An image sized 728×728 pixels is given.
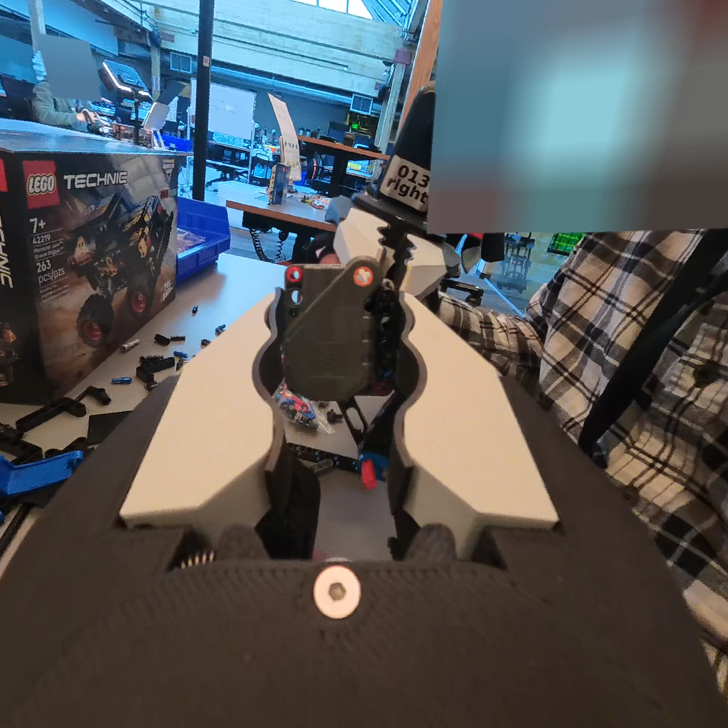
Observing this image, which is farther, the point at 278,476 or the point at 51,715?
the point at 278,476

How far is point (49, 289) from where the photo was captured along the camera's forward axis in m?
0.255

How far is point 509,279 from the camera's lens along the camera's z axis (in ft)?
14.334

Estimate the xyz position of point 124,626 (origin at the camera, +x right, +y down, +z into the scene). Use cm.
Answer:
(-3.0, 3.2, 4.7)

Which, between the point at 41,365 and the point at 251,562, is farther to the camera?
the point at 41,365

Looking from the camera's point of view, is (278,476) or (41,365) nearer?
(278,476)

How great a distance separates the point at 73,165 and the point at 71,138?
0.097 m

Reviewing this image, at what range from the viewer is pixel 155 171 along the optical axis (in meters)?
0.371

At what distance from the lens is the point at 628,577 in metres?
0.060

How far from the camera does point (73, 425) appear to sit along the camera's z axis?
278mm

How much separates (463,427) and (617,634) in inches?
1.44

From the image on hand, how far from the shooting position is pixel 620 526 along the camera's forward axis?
0.066 meters

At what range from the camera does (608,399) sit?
0.901ft

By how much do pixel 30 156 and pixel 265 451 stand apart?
0.921 feet

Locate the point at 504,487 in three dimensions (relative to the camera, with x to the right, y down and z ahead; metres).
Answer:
(0.024, 0.021, 0.071)

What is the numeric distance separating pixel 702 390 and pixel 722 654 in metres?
0.128

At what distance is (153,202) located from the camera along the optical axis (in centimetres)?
38.1

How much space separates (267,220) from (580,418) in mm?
1764

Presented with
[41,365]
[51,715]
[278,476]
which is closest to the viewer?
[51,715]

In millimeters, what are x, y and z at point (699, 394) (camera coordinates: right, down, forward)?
(192, 15, 232)

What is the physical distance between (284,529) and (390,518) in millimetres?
85

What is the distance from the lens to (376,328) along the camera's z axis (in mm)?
125

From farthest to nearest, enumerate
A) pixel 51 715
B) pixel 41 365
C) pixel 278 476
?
pixel 41 365, pixel 278 476, pixel 51 715
